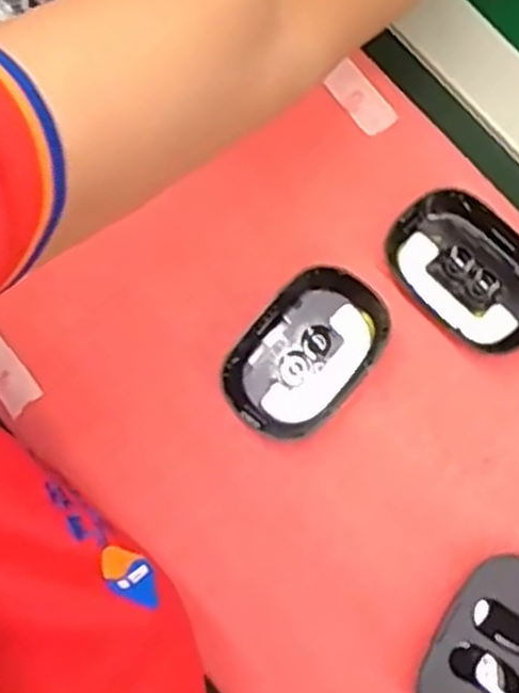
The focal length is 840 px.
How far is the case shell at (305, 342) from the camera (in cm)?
42.0
